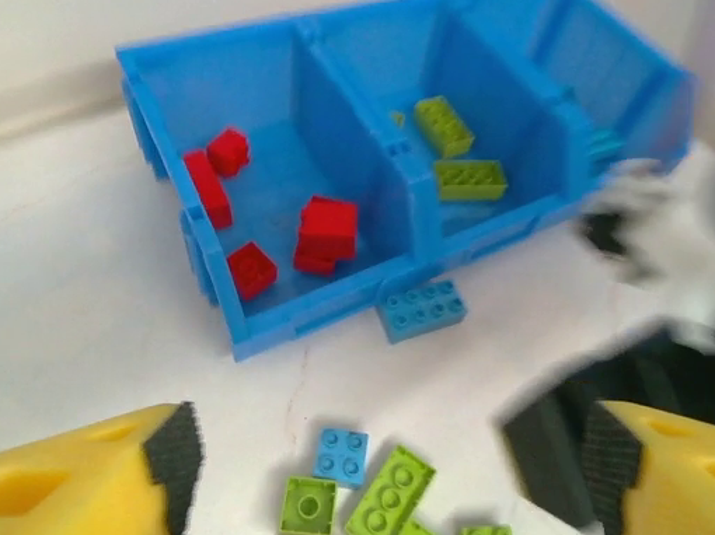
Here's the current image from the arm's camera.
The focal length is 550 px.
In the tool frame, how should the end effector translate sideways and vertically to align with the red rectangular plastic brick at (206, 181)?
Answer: 14.5 cm left, 8.9 cm down
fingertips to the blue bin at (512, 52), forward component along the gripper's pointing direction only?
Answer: approx. 43.4 cm
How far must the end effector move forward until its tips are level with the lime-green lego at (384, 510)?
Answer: approx. 16.6 cm
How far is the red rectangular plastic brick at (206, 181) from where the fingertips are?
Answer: approx. 38.9 cm
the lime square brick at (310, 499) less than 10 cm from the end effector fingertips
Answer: nope
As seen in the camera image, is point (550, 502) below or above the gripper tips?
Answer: below
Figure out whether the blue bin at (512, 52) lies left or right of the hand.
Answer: right
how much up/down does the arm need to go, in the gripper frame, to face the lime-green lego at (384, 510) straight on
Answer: 24.2 cm down
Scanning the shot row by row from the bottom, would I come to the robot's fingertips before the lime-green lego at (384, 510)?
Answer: nope
